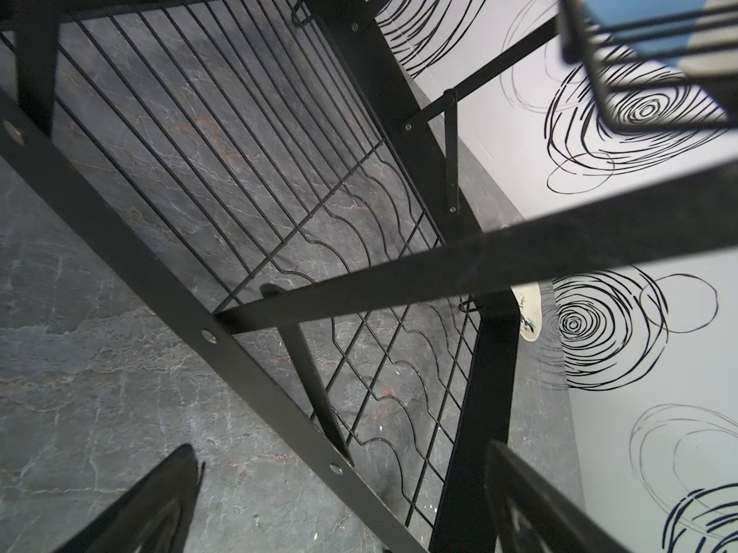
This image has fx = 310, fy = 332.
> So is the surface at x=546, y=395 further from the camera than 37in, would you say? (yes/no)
no
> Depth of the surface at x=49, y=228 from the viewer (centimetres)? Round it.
14cm
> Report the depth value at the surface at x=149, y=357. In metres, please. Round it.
0.16m
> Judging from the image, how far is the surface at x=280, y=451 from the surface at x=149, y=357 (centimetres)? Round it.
10cm
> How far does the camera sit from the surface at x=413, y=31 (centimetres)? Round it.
47cm
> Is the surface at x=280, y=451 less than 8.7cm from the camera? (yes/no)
no
